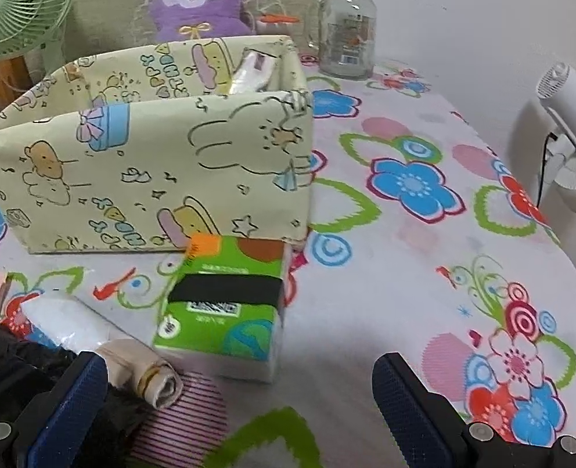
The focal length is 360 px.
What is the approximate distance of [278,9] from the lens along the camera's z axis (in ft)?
1.67

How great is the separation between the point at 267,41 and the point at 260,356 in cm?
23.7

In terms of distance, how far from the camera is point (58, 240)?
19.4 cm

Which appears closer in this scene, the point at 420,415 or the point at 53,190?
the point at 420,415

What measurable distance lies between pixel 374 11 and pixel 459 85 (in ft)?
0.94

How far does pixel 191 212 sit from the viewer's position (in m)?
0.18

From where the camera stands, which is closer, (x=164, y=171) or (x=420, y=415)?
(x=420, y=415)

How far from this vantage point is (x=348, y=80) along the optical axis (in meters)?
0.46

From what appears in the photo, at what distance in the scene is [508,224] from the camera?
0.24 m

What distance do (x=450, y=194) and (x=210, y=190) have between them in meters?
0.19

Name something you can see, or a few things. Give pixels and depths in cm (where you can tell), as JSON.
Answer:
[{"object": "yellow cartoon-print fabric box", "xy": [155, 163], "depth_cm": 16.1}, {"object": "rubber band", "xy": [149, 375]}, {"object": "green tissue pack", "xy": [225, 308], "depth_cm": 15.3}, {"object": "white tissue pack", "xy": [68, 320], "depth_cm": 14.6}, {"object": "glass jar", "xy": [349, 29]}]

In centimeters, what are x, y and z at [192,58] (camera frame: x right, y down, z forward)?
(-7.3, -14.5, 26.0)

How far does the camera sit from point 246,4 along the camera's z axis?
50.0 cm

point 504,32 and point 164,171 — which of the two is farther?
point 504,32

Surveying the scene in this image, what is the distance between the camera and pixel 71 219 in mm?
182

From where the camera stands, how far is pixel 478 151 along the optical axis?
1.068ft

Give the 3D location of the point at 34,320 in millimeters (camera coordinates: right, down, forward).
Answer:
(-129, 43, 146)

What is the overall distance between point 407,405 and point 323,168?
0.22m
